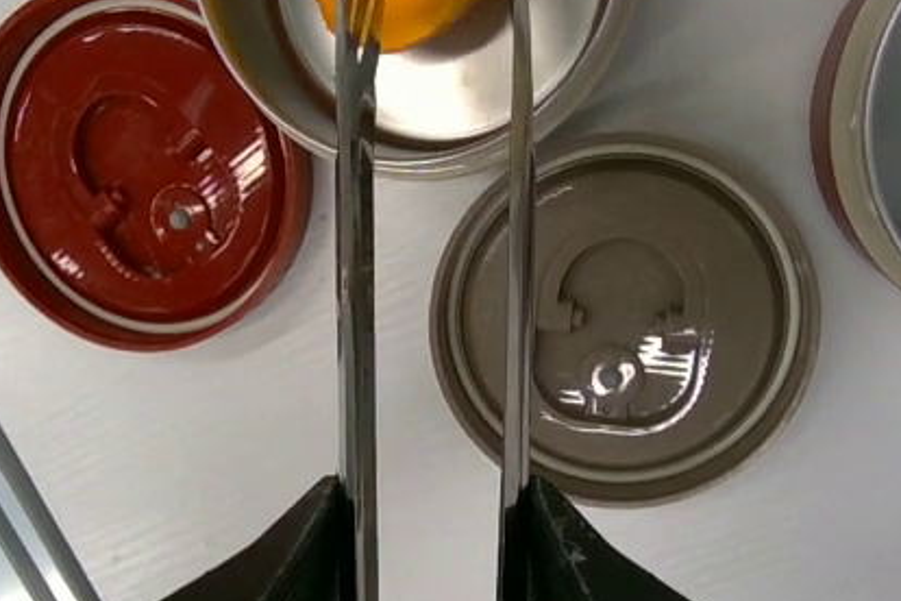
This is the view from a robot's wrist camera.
(1) Suppose the picture is drawn on a screen starting at its top row. Which shows up first, the grey lid at pixel column 627, row 314 or the red lid at pixel column 131, row 162?
Solution: The red lid
(2) Answer true or false: in the wrist camera view, the gripper is to the right of the red lid at pixel column 131, row 162.
Solution: True
(3) Were the red lid at pixel column 131, row 162 and the grey lid at pixel column 627, row 314 swapped, would the camera then see the red lid at pixel column 131, row 162 to the left or right of the grey lid at pixel column 627, row 314?
Solution: Right
